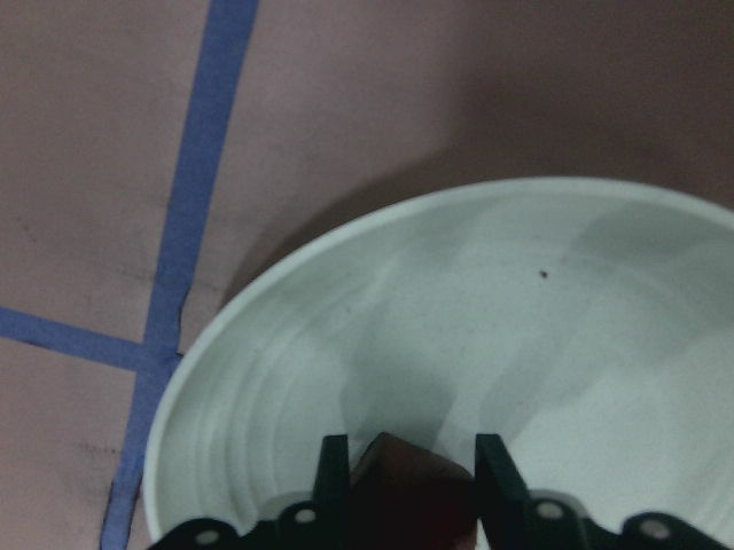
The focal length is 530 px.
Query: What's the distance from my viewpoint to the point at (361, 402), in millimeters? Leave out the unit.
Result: 160
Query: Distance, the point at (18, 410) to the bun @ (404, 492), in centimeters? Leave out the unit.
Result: 12.3
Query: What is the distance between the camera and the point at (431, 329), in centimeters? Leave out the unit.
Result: 14.9
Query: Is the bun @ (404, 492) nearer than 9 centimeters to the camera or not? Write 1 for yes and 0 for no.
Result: 0
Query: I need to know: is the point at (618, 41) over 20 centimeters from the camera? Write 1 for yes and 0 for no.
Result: 0
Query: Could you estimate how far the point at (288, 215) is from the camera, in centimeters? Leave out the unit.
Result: 13.9
